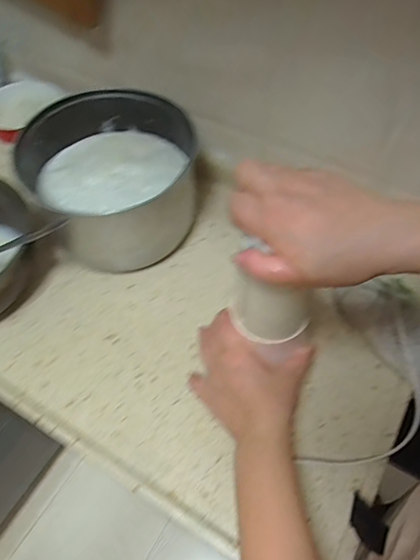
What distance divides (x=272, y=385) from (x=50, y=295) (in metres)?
0.35

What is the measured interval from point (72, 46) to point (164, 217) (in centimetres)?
37.7

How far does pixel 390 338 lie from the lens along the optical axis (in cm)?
51.3

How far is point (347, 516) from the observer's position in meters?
0.43

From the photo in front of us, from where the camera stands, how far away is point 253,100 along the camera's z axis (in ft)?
1.90

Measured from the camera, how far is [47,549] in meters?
1.24

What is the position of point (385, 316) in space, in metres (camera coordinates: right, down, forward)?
(0.212, 0.044, 0.515)

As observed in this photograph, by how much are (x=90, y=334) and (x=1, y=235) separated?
8.97 inches

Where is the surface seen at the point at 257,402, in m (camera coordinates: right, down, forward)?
(0.042, 0.109, 0.380)

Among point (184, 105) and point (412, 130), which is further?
point (184, 105)

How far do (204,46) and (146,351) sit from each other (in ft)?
1.35

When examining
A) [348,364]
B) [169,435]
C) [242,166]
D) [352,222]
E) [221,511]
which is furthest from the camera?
[348,364]

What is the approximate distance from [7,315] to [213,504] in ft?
1.16

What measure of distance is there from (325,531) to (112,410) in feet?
0.84

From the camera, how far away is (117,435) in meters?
0.47

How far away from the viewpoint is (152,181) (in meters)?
0.58

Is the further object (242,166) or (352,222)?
(242,166)

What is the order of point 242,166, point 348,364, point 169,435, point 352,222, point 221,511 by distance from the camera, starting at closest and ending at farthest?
point 352,222, point 242,166, point 221,511, point 169,435, point 348,364

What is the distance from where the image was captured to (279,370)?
40.3 cm

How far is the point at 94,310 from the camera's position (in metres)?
0.57

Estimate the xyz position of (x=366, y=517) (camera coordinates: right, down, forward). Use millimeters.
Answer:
(395, 598, 1072)

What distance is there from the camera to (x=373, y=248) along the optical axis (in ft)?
0.90
